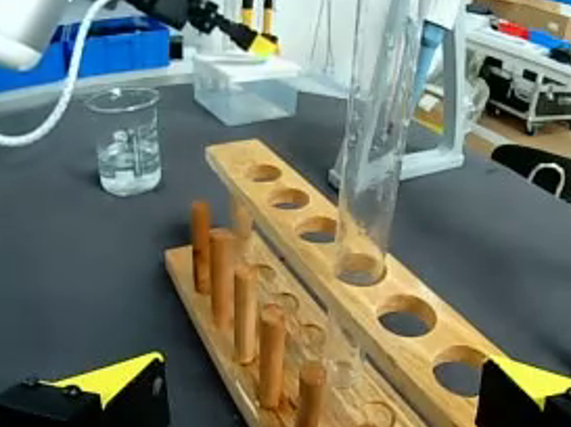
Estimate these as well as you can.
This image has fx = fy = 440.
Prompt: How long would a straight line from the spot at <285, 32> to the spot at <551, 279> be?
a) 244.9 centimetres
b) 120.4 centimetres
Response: a) 244.9 centimetres

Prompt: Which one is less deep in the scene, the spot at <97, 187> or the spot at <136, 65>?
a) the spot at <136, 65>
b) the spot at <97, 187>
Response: b) the spot at <97, 187>

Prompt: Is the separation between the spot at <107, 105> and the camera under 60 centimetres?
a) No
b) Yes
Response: b) Yes

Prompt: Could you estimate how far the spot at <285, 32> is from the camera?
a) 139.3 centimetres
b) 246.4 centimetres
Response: b) 246.4 centimetres

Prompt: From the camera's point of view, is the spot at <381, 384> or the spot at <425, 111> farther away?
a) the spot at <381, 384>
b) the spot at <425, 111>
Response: b) the spot at <425, 111>

